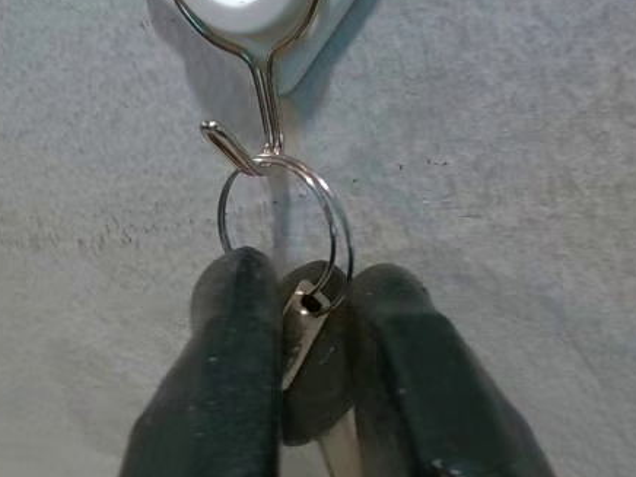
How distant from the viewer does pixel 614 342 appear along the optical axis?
0.106 meters

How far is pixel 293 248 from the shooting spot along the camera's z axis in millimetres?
127

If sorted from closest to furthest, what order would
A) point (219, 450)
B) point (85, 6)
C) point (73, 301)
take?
point (219, 450), point (85, 6), point (73, 301)

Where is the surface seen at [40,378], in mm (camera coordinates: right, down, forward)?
(-102, 52, 210)

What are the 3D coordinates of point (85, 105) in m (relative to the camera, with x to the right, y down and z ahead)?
(-0.056, -0.032, 0.142)

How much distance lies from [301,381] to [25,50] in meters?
0.104

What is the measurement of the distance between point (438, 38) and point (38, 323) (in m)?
0.160

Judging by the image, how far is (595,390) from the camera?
11.1 cm

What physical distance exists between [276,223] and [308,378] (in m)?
0.033

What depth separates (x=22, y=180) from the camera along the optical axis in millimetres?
165

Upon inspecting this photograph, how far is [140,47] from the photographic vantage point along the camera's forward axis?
0.417 ft

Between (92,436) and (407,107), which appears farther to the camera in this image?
(92,436)

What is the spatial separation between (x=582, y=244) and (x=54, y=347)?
0.167 meters

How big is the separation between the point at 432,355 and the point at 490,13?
0.053 meters

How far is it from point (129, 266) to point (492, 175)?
3.91 inches

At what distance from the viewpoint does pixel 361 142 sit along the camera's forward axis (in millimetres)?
113

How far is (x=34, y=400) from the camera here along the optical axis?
22.1 centimetres

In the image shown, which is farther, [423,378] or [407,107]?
[407,107]

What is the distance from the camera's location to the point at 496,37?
9.5cm

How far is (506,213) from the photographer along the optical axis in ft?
0.347

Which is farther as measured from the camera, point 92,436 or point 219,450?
point 92,436

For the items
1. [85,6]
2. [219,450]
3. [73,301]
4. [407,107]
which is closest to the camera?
[219,450]

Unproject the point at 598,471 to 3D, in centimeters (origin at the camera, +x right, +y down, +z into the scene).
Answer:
(5.5, 4.6, 11.8)
